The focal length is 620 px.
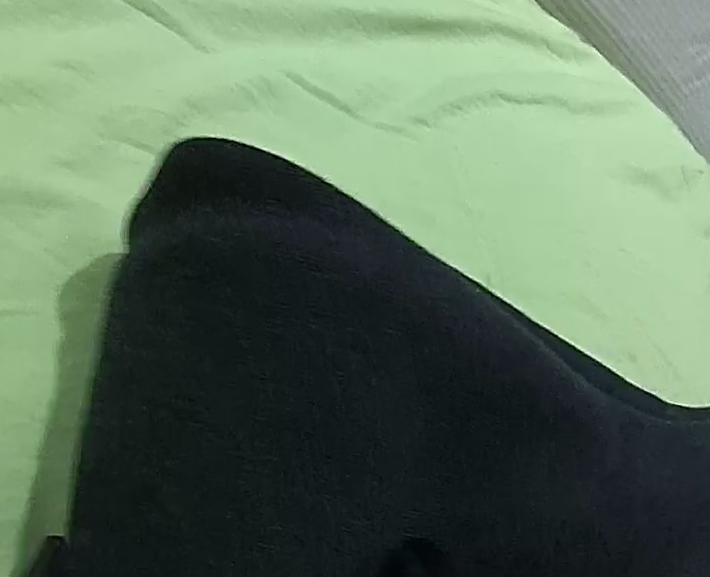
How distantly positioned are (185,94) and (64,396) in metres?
0.115

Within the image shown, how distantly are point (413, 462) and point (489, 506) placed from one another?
0.022 metres

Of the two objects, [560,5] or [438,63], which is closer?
[438,63]

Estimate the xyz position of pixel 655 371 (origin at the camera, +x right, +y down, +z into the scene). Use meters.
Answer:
(0.174, 0.040, 0.321)

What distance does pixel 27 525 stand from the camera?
0.356 feet

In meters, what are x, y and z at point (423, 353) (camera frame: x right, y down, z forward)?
(0.015, 0.014, 0.131)

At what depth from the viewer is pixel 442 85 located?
0.310 m

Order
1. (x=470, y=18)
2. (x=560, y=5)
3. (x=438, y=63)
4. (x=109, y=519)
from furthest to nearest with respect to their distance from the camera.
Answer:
1. (x=560, y=5)
2. (x=470, y=18)
3. (x=438, y=63)
4. (x=109, y=519)

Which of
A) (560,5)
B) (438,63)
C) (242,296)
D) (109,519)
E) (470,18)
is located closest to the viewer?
(109,519)

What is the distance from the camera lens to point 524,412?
0.454 feet

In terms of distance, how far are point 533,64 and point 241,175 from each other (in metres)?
0.382

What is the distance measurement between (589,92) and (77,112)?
1.552ft

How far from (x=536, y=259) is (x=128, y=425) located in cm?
21.5

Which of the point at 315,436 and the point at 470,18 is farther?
the point at 470,18

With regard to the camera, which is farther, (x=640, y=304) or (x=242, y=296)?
(x=640, y=304)

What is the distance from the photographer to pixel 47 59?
168 millimetres

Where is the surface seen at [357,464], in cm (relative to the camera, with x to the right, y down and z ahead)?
(0.1, 3.4, 11.6)

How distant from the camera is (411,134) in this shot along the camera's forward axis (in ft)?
0.870

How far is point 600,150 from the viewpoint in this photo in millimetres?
460

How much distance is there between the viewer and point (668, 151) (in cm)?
60.8

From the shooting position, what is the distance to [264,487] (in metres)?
0.107

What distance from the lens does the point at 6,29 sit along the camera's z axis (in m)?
0.164

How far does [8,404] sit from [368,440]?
0.259 ft
